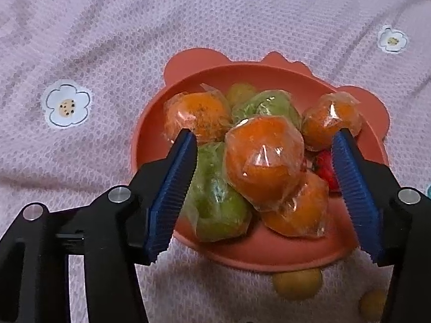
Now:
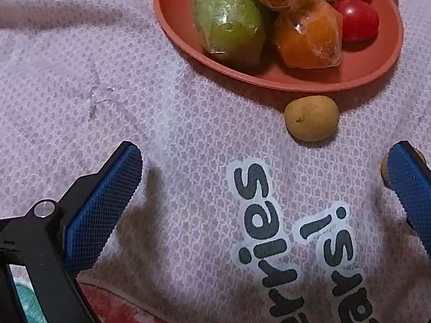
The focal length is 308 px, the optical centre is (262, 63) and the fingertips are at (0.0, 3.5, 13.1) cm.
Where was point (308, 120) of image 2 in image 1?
[294, 288]
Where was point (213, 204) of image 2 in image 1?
out of view
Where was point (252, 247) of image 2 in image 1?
out of view
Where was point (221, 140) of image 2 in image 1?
[218, 310]
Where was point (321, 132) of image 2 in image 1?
[307, 294]
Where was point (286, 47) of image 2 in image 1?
[273, 225]
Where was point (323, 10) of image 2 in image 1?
[308, 190]
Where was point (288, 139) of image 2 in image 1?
[277, 297]
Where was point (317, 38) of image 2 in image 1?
[303, 222]
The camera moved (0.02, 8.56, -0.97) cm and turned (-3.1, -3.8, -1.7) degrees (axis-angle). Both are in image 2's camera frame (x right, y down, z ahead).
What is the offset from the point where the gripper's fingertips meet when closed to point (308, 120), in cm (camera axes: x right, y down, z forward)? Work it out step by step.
In image 1: (294, 288)
Lens distortion: too large to triangulate
Depth by eye ≈ 14.4 cm
Right of the camera = (x − centre x) × depth / focal length = (308 − 262) × 14.4 / 308 = 2.2 cm
Down from the camera = (y − centre y) × depth / focal length = (120 − 63) × 14.4 / 308 = 2.7 cm
From the fingertips = (right, down, depth) − fingertips = (2.2, 2.7, 14.4) − (0.0, 3.5, 13.1) = (2.2, -0.8, 1.3) cm
If I closed now, would that point be between the fingertips? maybe
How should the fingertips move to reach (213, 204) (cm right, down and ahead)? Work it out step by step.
In image 1: out of view, so can't triangulate
Depth by eye ≈ 12.5 cm
Right of the camera ≈ -2.2 cm
Down from the camera ≈ 6.3 cm
From the fingertips = (right, down, depth) − fingertips = (-2.2, 6.3, 12.5) − (0.0, 3.5, 13.1) = (-2.2, 2.8, -0.6) cm
If I closed now, would that point be between the fingertips? no
